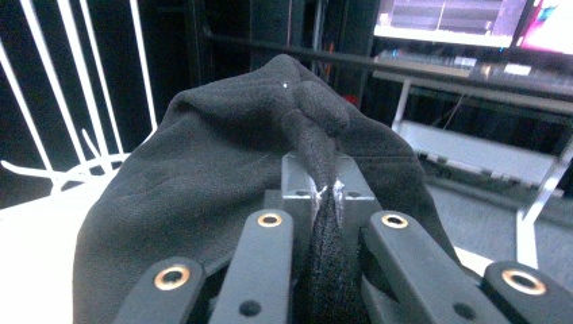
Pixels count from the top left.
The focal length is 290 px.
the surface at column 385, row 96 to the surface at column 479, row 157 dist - 72 centimeters
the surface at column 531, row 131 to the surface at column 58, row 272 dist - 200 centimeters
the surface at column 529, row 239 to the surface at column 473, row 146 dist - 53 centimeters
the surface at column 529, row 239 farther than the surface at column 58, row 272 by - 102 centimeters
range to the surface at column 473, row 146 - 158 centimeters
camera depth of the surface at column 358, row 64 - 113 centimeters
